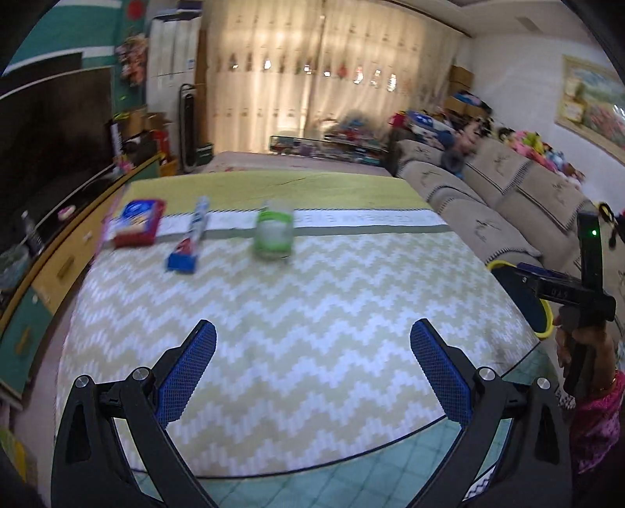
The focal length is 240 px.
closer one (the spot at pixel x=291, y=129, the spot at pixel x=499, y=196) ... the spot at pixel x=499, y=196
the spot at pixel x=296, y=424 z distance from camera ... 0.15 meters
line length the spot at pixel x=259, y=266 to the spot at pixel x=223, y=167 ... 1.94 meters
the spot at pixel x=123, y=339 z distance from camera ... 0.17 meters
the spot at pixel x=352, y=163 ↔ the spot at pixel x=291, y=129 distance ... 0.87 meters
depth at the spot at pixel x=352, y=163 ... 2.34 meters
